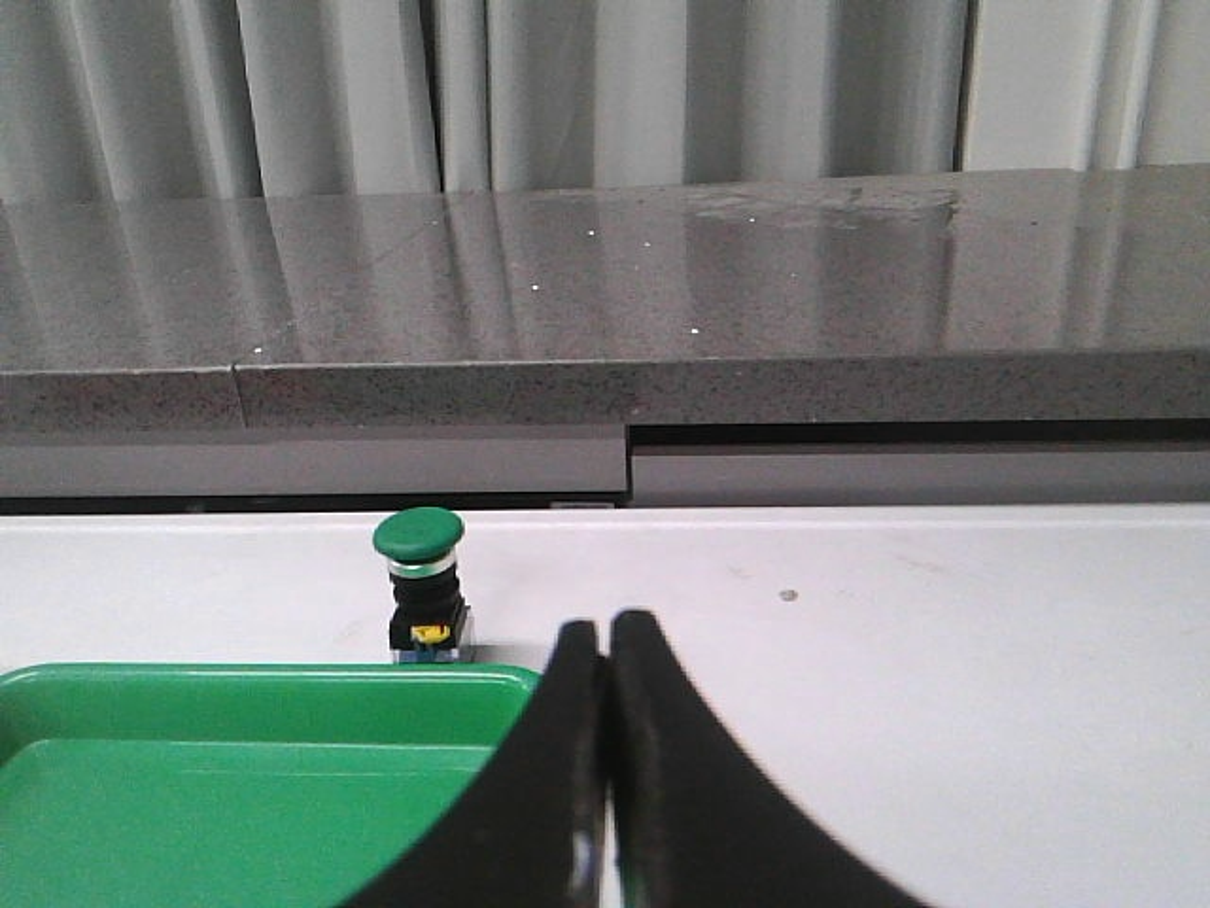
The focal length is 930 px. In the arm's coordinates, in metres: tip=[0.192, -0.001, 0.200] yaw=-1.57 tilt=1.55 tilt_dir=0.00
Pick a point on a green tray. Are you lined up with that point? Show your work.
Green tray: at (244, 776)
Where the gripper would land if lowered vertically: below the image
Error right in the image ~ -0.154 m
Error up in the image ~ 0.201 m
Image right, in the arm's axes = (cos(yaw), sin(yaw)) = (cos(-1.57), sin(-1.57)) = (0.001, -1.000)
Image up, in the arm's axes = (-sin(yaw), cos(yaw)) = (1.000, 0.001)
Move = error right * image right + error up * image up = -0.154 * (0.001, -1.000) + 0.201 * (1.000, 0.001) = (0.201, 0.154) m
New position = tip + move = (0.192, -0.001) + (0.201, 0.154) = (0.393, 0.153) m
Length of the move = sqrt(0.201**2 + 0.154**2) = 0.253 m
Lined up (within 0.02 m)? 0.253 >= 0.02, so no
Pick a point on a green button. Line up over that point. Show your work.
Green button: at (418, 585)
Where the gripper would land if lowered vertically: below the image
Error right in the image ~ -0.086 m
Error up in the image ~ 0.246 m
Image right, in the arm's axes = (cos(yaw), sin(yaw)) = (cos(-1.57), sin(-1.57)) = (0.001, -1.000)
Image up, in the arm's axes = (-sin(yaw), cos(yaw)) = (1.000, 0.001)
Move = error right * image right + error up * image up = -0.086 * (0.001, -1.000) + 0.246 * (1.000, 0.001) = (0.246, 0.086) m
New position = tip + move = (0.192, -0.001) + (0.246, 0.086) = (0.438, 0.085) m
Length of the move = sqrt(0.246**2 + 0.086**2) = 0.261 m
Already lined up (within 0.02 m)? 0.261 >= 0.02, so no
